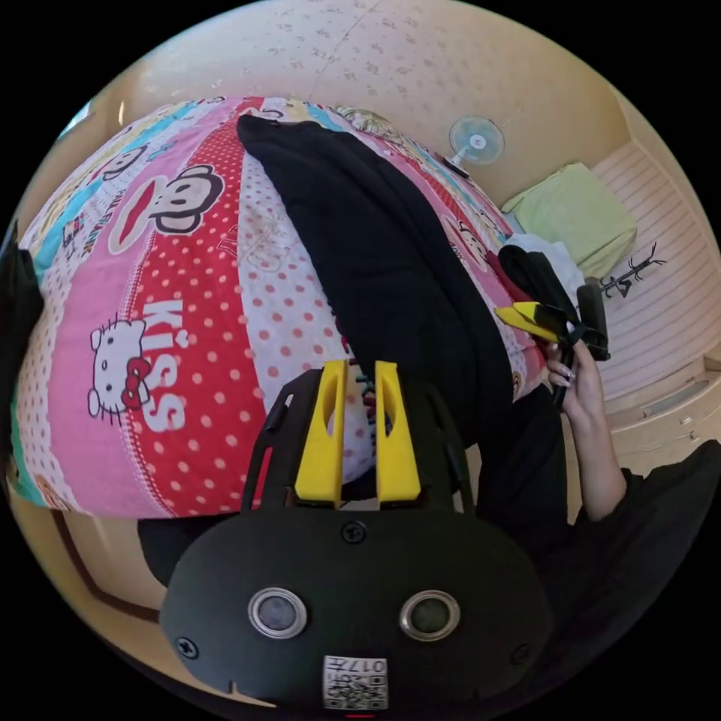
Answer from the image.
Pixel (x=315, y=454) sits 7.3 cm from the camera.
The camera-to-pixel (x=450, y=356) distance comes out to 22.5 cm.
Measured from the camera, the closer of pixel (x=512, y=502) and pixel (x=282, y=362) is pixel (x=282, y=362).
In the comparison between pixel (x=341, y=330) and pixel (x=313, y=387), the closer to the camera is pixel (x=313, y=387).
